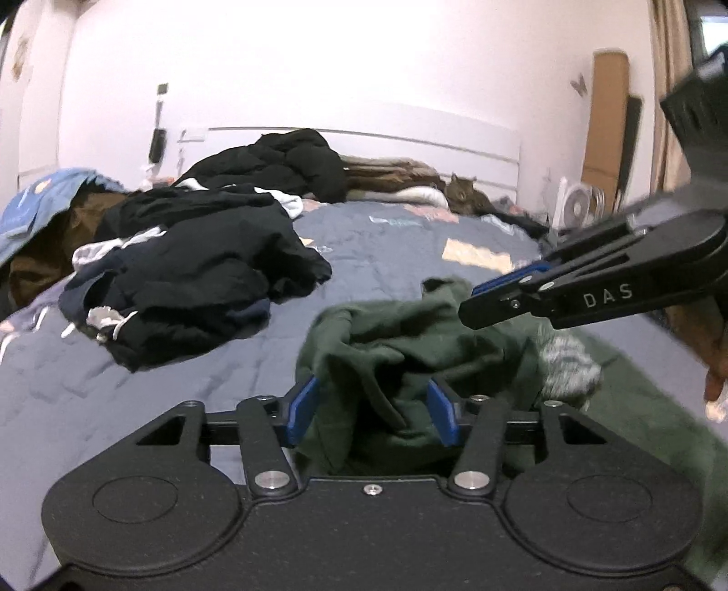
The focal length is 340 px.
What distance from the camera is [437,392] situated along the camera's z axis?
0.117 m

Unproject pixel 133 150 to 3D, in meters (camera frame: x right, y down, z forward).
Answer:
(-1.313, -0.829, 1.392)

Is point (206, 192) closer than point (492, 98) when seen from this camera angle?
Yes

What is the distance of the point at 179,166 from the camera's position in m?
1.496

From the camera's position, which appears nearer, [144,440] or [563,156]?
[144,440]

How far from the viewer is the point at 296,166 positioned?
1259mm

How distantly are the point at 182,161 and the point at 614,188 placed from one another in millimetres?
2455

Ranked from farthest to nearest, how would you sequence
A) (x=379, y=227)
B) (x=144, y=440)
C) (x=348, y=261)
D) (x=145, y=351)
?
(x=379, y=227), (x=348, y=261), (x=145, y=351), (x=144, y=440)

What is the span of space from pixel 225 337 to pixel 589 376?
0.400 meters

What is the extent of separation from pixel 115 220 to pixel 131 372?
29.9cm

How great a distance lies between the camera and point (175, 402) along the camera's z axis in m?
0.262

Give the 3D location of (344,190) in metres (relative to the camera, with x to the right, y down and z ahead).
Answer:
(-0.109, -0.426, 1.265)

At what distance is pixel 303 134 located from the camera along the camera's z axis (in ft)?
4.337

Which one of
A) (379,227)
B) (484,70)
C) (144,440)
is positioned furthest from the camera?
(484,70)

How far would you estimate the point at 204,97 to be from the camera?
1370 millimetres

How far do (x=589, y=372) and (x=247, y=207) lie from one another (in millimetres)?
515

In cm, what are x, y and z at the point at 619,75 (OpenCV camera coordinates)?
(150.2, -137.6, 130.7)

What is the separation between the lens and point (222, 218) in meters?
0.430

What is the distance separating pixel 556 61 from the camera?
156.0 cm

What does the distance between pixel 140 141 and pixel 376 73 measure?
1.322m

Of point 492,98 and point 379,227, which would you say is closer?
point 379,227

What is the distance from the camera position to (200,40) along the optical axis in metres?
1.224

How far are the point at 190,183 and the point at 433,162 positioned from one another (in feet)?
4.188
